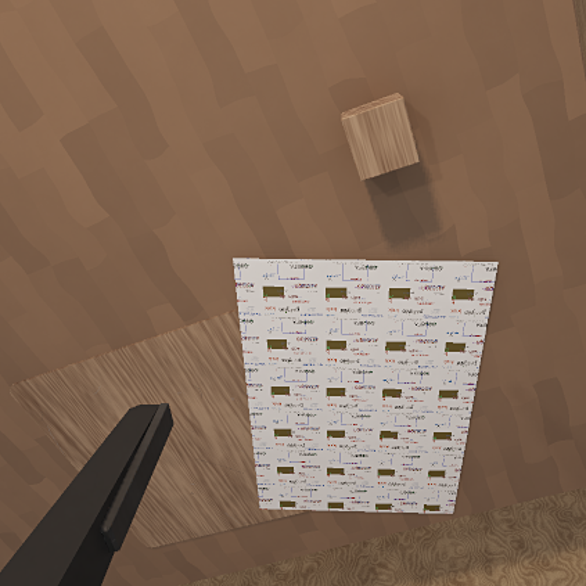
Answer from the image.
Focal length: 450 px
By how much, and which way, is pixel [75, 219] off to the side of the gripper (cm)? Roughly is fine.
Left 21cm
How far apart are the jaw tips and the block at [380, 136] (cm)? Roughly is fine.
Roughly 23cm
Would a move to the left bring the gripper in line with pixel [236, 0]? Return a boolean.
True
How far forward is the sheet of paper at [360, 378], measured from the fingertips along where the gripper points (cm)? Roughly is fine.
Roughly 26cm
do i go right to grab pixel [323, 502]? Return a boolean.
False
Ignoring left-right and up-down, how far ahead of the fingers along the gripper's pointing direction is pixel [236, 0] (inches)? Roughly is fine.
Roughly 11in
